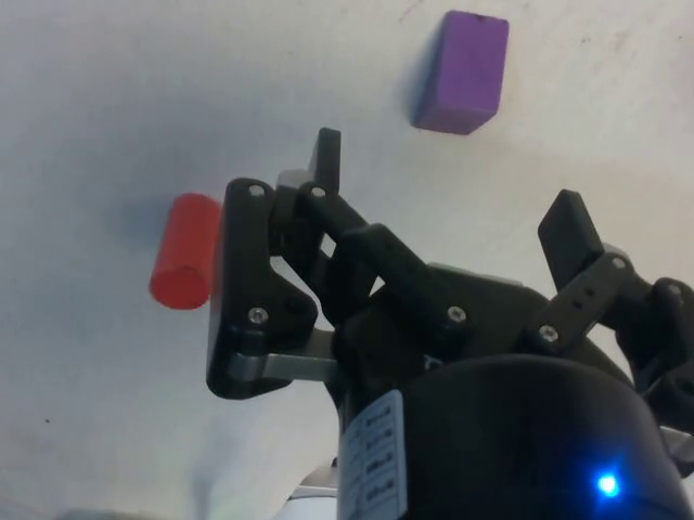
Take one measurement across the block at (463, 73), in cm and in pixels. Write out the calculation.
True size ≈ 3.5 cm
Edges: (429, 66), (502, 83)
Apparent size = sqrt((502 - 429)^2 + (83 - 66)^2) = 75 px
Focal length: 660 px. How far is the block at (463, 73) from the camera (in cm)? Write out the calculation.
Depth = focal length * true size / apparent size = 660 * 3.5 / 75 = 30.8 cm
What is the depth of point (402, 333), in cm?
14.4
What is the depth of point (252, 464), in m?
0.52
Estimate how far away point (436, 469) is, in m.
0.11
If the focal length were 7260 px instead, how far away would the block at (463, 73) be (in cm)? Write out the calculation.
Depth = focal length * true size / apparent size = 7260 * 3.5 / 75 = 338.8 cm
